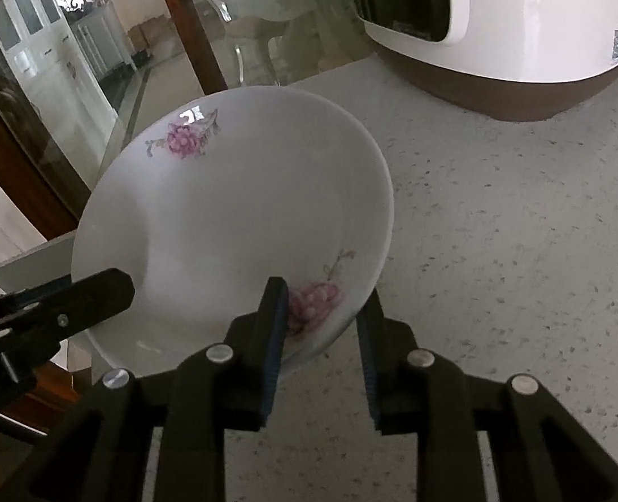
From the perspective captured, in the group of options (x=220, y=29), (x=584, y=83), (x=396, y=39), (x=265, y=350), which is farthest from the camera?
(x=220, y=29)

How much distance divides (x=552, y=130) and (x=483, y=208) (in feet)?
0.296

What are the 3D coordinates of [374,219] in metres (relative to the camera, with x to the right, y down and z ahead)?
(0.023, -0.011, 0.124)

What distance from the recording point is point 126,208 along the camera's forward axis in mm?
165

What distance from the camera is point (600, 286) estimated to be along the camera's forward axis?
11.7 cm

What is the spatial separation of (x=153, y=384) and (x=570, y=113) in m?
0.277

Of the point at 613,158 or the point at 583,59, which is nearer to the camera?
the point at 583,59

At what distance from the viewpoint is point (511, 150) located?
0.582 feet

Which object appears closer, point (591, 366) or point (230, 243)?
point (591, 366)

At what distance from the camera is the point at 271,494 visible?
110mm

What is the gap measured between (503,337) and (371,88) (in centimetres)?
21.2

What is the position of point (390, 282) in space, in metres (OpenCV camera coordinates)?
(0.036, 0.015, 0.153)

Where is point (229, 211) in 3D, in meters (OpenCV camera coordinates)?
(-0.040, -0.020, 0.174)

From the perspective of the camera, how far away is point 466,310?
13.5cm

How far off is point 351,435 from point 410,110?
205 mm

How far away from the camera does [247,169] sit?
0.579 feet

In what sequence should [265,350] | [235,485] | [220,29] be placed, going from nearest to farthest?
1. [265,350]
2. [235,485]
3. [220,29]

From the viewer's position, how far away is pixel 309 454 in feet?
0.385

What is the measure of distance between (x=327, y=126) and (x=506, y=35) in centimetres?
10.8

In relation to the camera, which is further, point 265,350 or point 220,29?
point 220,29

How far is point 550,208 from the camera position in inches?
5.83

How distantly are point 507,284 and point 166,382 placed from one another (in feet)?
0.444

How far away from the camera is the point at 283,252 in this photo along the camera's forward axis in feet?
0.515
